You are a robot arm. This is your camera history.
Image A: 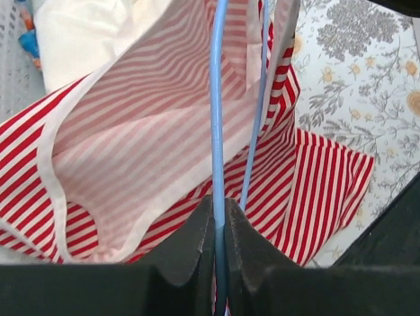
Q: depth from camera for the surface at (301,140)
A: 431 mm
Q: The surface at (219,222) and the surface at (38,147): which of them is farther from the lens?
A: The surface at (38,147)
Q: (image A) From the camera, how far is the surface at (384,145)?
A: 459 mm
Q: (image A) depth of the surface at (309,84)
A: 465 mm
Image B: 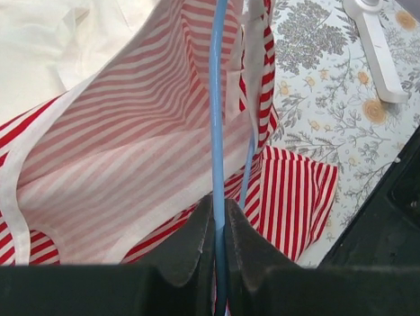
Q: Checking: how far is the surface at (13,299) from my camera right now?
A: 32 mm
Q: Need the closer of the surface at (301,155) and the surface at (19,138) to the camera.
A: The surface at (19,138)
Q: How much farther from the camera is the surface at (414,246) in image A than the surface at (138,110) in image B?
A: 186 mm
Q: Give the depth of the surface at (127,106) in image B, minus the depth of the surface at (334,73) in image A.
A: -242 mm
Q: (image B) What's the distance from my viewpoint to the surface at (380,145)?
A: 482 mm
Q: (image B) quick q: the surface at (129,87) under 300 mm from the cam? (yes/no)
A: Yes
